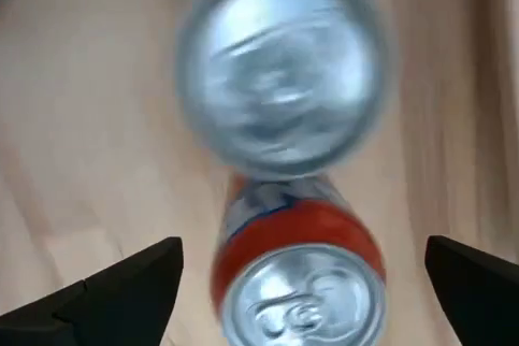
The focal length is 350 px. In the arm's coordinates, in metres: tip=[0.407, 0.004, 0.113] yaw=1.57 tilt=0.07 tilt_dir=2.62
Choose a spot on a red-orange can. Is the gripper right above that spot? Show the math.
Red-orange can: pixel (300, 284)
Spot straight below the gripper: (308, 242)
Offset right in the picture ≈ -0.002 m
Offset up in the picture ≈ -0.015 m
Picture right, in the arm's axes = (cos(yaw), sin(yaw)) = (cos(1.57), sin(1.57)) = (0.001, 1.000)
Picture up, in the arm's axes = (-sin(yaw), cos(yaw)) = (-1.000, 0.001)
Move = offset right × picture right + offset up × picture up = -0.002 × (0.001, 1.000) + (-0.015) × (-1.000, 0.001) = (0.015, -0.002) m
Goal = tip + move = (0.407, 0.004) + (0.015, -0.002) = (0.422, 0.002) m
Length of the move = √(0.015² + (-0.002)²) = 0.015 m
Lined up (within 0.02 m)? 0.015 < 0.02, so yes
